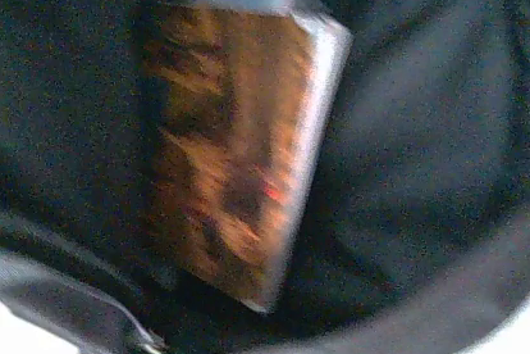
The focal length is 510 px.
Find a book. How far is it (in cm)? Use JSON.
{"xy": [247, 78], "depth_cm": 27.2}
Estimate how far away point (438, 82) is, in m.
0.265
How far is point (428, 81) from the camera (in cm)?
26.8
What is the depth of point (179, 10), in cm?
29.5
